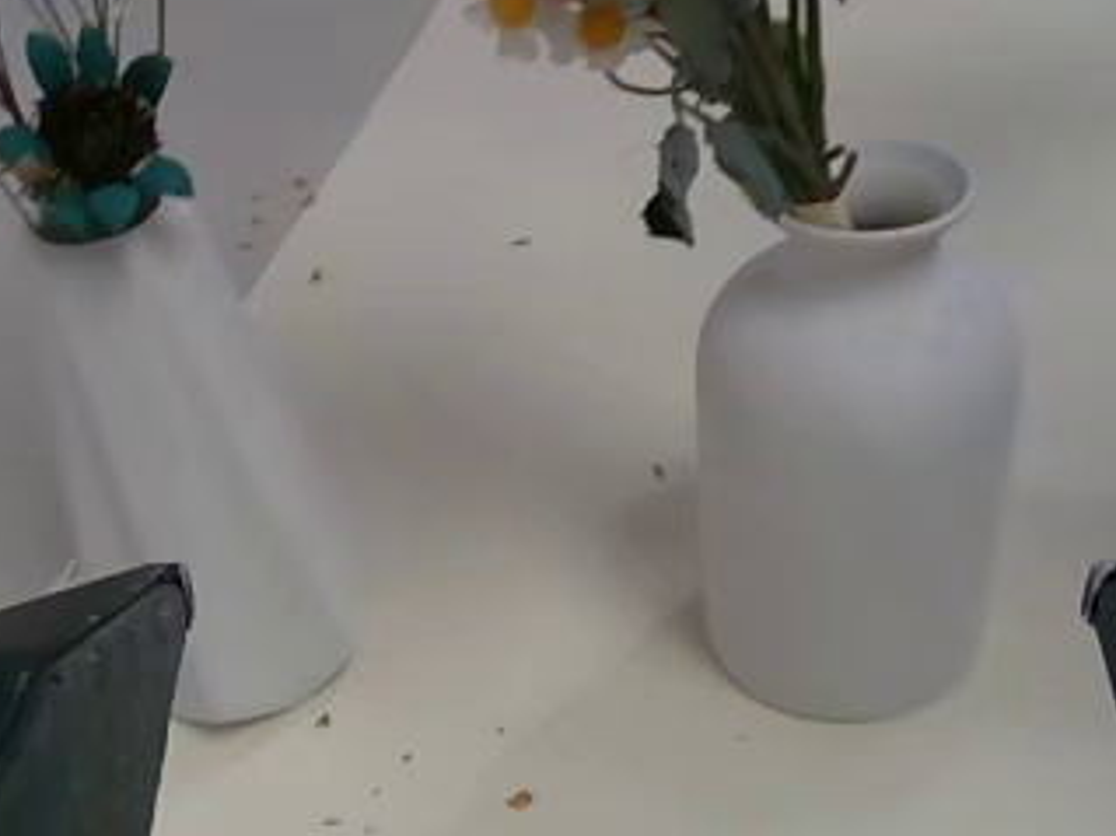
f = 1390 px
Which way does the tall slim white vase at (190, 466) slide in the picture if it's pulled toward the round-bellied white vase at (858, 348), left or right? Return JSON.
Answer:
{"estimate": "right"}
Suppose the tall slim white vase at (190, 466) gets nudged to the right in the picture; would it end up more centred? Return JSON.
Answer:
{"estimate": "yes"}
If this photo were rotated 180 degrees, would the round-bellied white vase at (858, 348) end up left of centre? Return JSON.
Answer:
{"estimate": "yes"}
